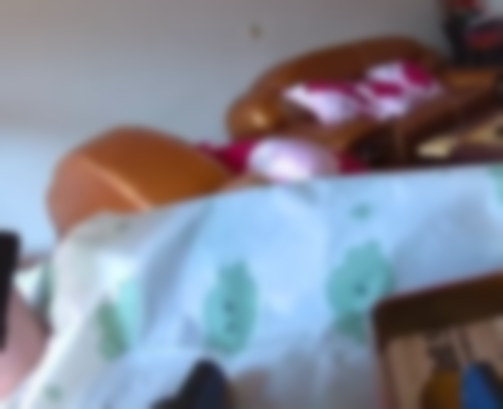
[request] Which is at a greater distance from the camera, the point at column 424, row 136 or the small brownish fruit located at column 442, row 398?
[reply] It would be the point at column 424, row 136.
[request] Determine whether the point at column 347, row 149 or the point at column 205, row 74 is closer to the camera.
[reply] Should be the point at column 347, row 149.
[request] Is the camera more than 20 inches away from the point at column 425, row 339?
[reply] nope
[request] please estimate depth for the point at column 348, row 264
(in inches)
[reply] 10.4 inches, roughly.
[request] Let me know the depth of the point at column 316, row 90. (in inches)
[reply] Maybe 96.2 inches.
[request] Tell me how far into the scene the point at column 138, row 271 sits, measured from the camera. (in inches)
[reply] Somewhere near 12.8 inches.
